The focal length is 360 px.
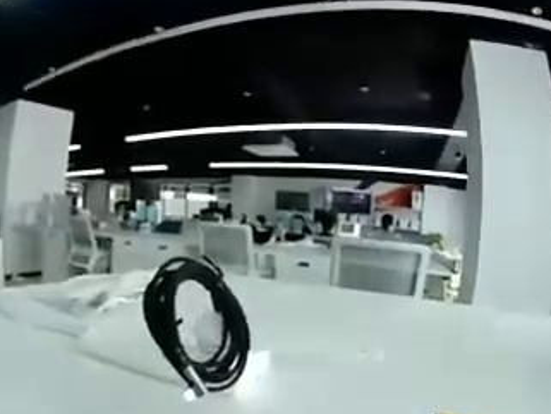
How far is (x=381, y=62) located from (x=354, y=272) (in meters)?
2.529

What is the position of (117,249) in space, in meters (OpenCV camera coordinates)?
(-1.403, 0.359, 3.006)

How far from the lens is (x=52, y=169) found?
422.3 centimetres

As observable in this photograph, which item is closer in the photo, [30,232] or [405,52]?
[405,52]

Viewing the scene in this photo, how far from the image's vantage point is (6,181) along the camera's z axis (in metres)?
3.647

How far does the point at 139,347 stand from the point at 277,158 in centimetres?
480.5

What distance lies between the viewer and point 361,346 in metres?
0.553

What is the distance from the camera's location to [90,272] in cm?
306.9

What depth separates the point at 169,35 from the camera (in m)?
3.128

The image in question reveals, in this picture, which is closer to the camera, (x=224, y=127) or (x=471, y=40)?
(x=471, y=40)

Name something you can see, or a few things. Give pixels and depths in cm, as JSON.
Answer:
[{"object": "strip", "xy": [169, 356], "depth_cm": 22.2}]

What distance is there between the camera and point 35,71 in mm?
3570

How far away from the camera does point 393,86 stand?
144.48 inches

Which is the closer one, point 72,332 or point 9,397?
point 9,397

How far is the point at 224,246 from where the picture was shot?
251.5cm

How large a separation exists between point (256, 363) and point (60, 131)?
509.1 cm

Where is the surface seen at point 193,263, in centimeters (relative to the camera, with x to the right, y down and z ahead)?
(-6.5, 4.4, 27.8)

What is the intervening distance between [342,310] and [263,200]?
4355mm
